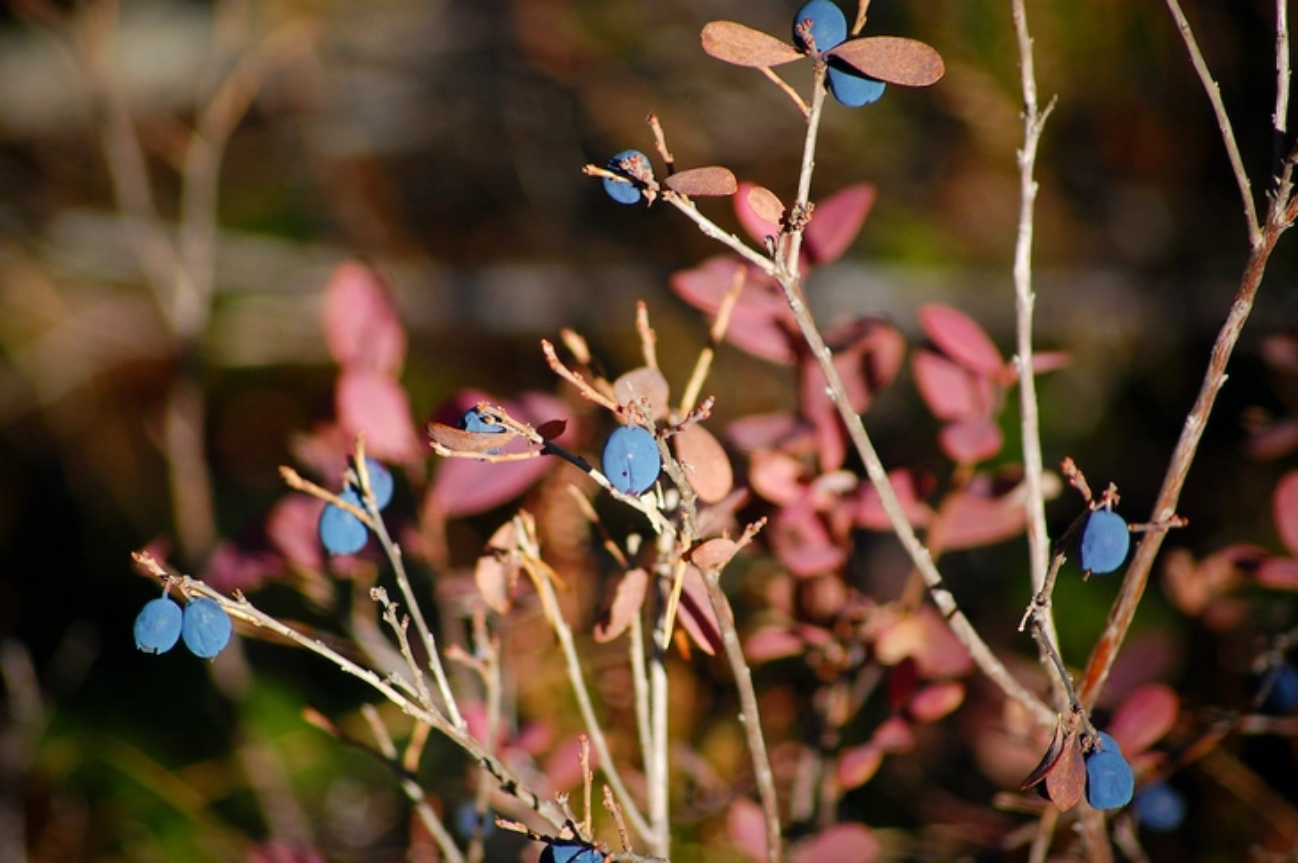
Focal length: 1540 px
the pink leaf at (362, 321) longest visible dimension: 2 cm
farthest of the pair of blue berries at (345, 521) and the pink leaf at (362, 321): The pink leaf
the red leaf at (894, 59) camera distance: 19 cm
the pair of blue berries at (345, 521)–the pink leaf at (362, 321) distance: 6 cm
